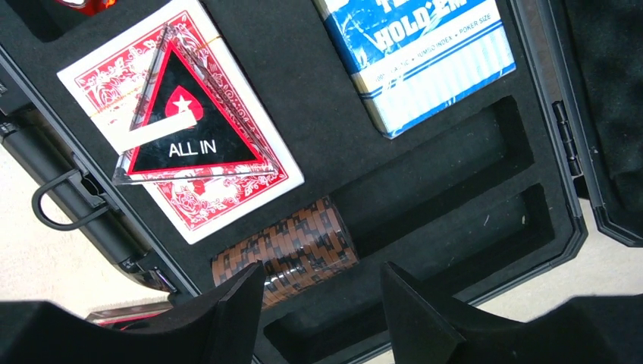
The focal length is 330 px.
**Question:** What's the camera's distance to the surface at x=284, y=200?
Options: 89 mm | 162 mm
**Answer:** 162 mm

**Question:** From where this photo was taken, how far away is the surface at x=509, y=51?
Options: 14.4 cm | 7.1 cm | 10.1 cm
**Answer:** 14.4 cm

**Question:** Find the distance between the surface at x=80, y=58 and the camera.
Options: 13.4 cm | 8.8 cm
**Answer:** 13.4 cm

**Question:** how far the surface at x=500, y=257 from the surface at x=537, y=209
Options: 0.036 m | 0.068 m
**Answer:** 0.036 m

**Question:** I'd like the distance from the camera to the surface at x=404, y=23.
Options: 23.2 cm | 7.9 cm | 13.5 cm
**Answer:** 13.5 cm

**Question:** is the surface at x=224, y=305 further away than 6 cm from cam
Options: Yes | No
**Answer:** Yes

